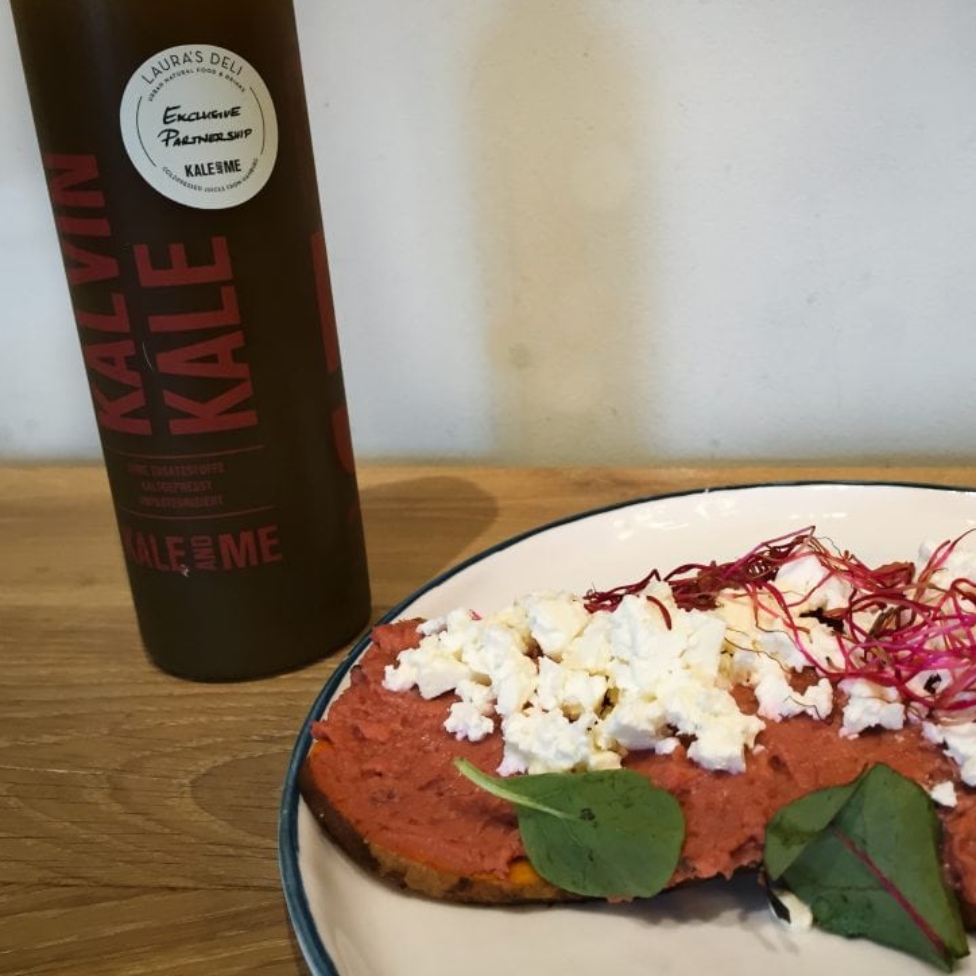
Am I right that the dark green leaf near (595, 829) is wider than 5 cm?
no
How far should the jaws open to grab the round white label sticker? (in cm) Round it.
4
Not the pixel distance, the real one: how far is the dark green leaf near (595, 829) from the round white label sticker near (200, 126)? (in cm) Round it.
17
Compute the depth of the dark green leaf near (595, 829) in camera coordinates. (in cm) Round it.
27
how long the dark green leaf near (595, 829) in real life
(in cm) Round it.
5
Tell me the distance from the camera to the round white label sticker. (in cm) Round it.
30
